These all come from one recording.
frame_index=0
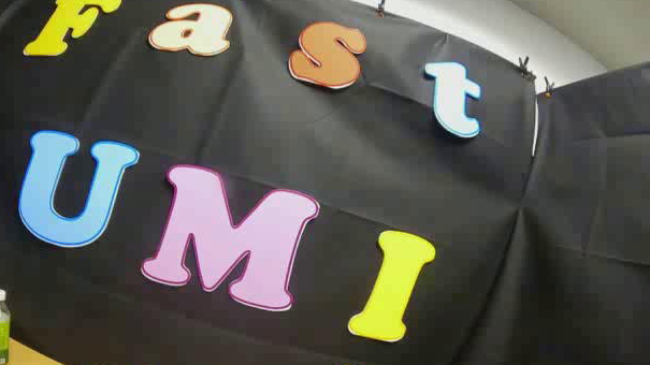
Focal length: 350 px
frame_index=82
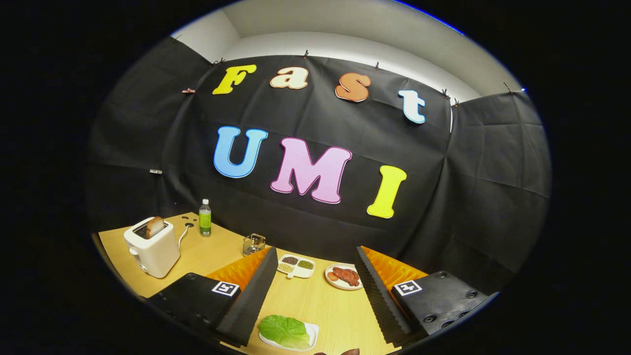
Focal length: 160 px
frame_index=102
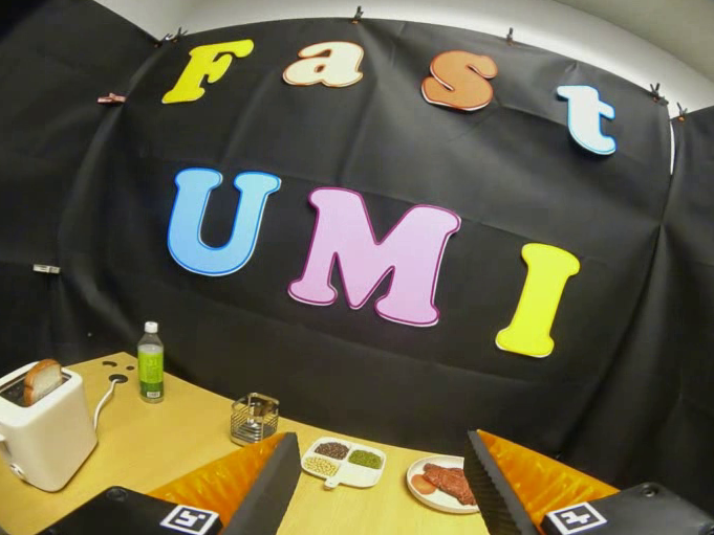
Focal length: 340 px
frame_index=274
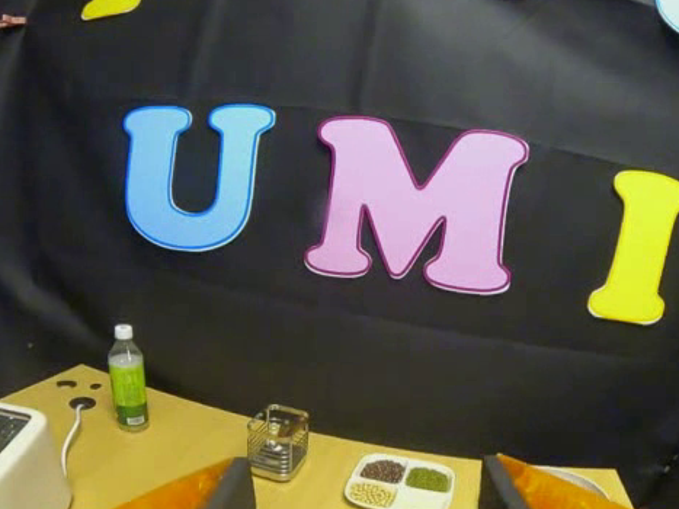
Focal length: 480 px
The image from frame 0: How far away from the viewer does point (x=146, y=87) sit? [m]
approximately 0.786 meters
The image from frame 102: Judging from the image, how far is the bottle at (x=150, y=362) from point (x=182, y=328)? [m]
approximately 0.197 meters
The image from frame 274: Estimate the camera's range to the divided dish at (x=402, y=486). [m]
approximately 0.606 meters
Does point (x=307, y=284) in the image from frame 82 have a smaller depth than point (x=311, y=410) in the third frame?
yes
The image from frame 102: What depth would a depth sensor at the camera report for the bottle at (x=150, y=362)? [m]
approximately 0.642 meters
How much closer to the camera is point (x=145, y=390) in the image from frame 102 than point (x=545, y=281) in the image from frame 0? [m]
0.151 meters
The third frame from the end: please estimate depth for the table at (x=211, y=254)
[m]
approximately 0.496 meters
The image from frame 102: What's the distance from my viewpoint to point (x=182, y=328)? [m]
approximately 0.832 meters
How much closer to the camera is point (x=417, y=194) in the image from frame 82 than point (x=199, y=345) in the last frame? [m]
0.132 meters
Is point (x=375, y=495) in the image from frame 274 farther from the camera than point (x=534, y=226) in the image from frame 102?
no
